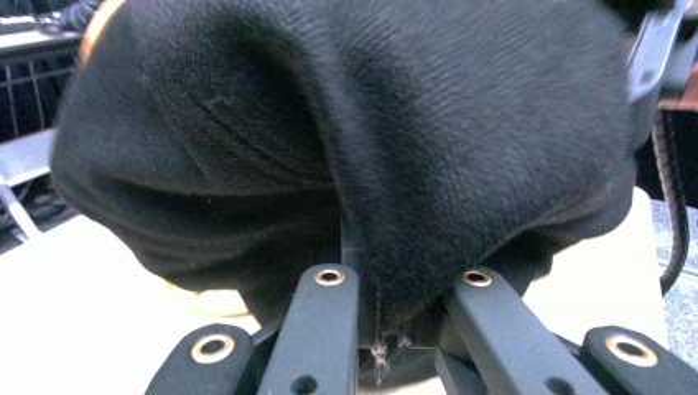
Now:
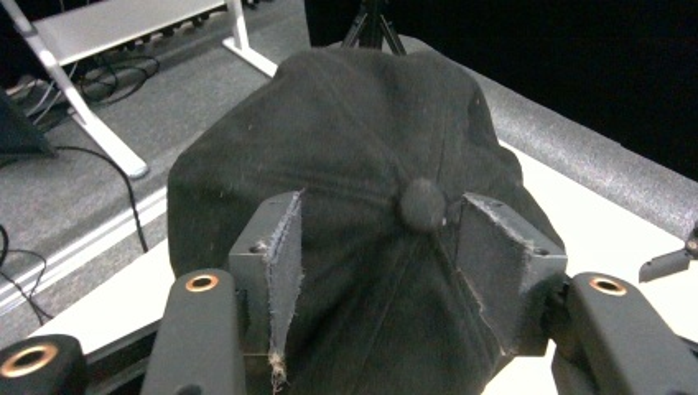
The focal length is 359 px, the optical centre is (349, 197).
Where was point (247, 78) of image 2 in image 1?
hidden
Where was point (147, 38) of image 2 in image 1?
hidden
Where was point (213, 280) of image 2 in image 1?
on the gripper
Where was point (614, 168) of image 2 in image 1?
hidden
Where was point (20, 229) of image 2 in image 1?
out of view
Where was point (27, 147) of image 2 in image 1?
out of view
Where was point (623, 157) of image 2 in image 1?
hidden
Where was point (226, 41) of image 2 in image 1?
hidden
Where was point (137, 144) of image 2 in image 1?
hidden
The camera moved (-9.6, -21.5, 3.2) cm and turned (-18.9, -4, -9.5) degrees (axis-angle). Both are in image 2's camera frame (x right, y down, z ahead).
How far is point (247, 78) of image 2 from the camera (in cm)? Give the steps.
Match in image 1: hidden, so can't triangulate
Depth by eye ≈ 164.4 cm
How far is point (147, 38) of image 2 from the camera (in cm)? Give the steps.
Match in image 1: hidden, so can't triangulate
Depth by eye ≈ 180.6 cm
